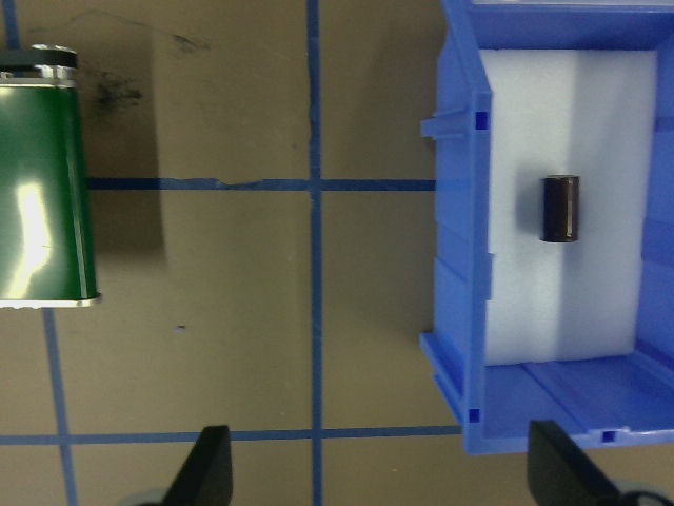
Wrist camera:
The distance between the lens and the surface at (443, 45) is 0.398 m.
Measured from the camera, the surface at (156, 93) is 0.396 m away.
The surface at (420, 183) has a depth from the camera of 0.423 m.
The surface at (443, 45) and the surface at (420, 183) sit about 0.114 m from each other.
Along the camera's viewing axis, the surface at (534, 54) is 0.402 m out.
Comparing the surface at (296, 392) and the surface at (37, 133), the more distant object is the surface at (296, 392).
